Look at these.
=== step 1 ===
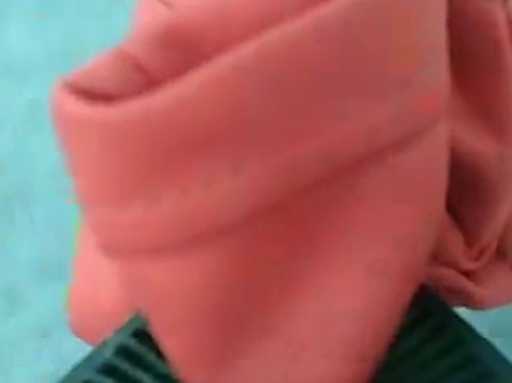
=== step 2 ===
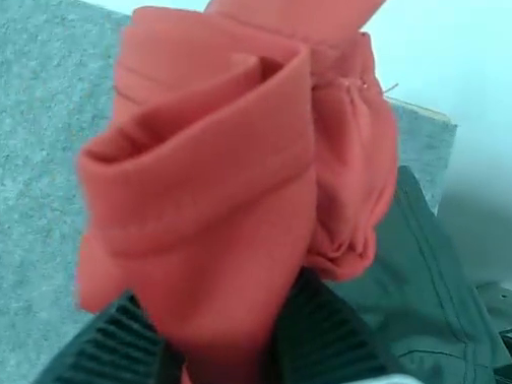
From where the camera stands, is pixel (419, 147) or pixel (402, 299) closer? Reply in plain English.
Of pixel (419, 147) and pixel (402, 299), nearest the camera position is pixel (402, 299).

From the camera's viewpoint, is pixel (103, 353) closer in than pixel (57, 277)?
yep

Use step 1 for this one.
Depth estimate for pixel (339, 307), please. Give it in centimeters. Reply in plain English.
Pixel (339, 307) is at a depth of 9.5 cm.

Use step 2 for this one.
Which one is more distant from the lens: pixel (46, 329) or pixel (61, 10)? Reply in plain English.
As for pixel (46, 329) and pixel (61, 10), the farther away is pixel (61, 10).

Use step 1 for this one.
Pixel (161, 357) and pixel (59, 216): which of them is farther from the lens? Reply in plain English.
Comparing pixel (161, 357) with pixel (59, 216), the object at greater depth is pixel (59, 216).

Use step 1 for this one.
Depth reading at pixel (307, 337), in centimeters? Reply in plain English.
From where the picture was taken, pixel (307, 337) is about 9.5 cm away.

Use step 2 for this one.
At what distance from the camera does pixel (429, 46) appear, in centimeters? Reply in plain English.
The camera's distance to pixel (429, 46) comes out to 39.0 cm.

